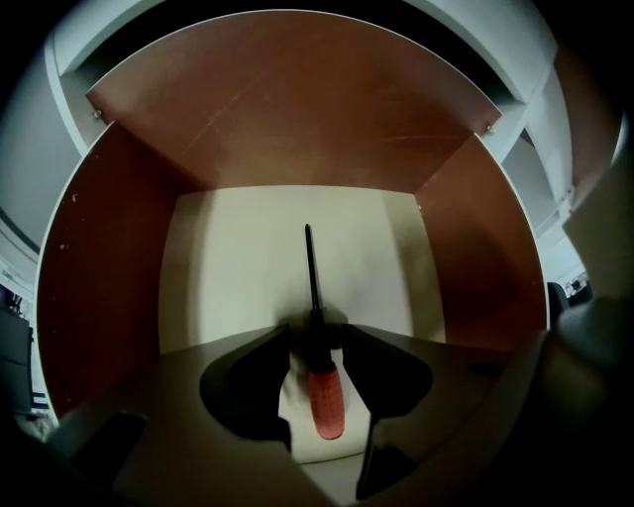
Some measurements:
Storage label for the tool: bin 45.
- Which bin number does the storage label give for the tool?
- The label says the tool goes in bin 45.
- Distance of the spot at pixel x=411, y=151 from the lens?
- 10.2 cm
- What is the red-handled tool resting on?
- It is resting on the pale bottom of a brown-sided compartment.
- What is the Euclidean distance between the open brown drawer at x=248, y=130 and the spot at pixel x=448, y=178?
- 18.2 cm
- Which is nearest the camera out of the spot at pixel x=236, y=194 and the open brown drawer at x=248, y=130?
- The open brown drawer at x=248, y=130
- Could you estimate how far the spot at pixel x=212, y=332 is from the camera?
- 9.0 cm
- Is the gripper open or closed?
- It is open.
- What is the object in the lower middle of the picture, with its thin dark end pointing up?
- A screwdriver
